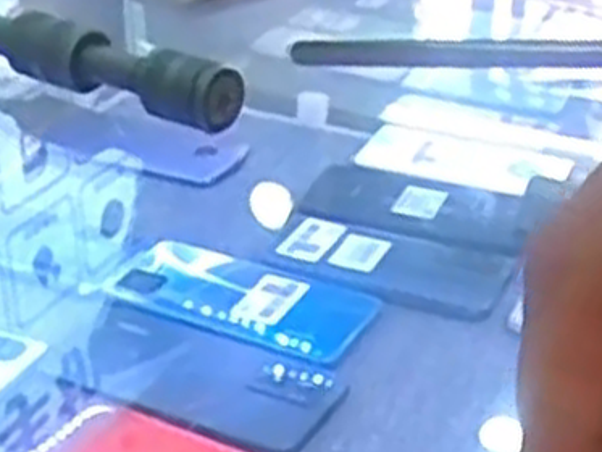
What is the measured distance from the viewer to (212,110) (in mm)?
301

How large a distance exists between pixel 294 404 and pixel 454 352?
110 mm

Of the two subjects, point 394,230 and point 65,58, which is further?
point 394,230

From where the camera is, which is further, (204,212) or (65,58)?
(204,212)

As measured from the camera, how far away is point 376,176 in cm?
87.0

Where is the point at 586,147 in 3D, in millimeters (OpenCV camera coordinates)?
(209, -58, 859)

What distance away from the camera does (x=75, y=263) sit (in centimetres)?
78.1

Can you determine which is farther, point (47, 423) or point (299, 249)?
point (299, 249)

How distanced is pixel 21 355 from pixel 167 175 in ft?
0.750

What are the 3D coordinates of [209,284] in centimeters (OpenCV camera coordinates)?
(-5.6, 3.6, 74.2)

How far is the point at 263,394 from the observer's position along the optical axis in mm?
647

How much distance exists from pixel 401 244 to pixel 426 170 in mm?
164

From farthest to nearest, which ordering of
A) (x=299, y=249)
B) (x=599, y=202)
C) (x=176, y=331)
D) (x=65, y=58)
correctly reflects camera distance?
(x=299, y=249), (x=176, y=331), (x=65, y=58), (x=599, y=202)

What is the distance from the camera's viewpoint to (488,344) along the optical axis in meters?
0.702

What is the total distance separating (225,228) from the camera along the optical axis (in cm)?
84.2

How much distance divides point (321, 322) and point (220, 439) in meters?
0.121

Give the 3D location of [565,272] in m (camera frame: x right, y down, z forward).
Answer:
(0.031, 0.005, 0.138)

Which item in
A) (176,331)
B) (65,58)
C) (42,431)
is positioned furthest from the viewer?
(176,331)

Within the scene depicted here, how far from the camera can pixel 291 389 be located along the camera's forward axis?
649 millimetres

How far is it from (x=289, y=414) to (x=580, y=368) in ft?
1.666

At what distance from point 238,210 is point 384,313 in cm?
18.1

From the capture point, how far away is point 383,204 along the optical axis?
0.831 metres

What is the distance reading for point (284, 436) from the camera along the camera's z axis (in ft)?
2.030
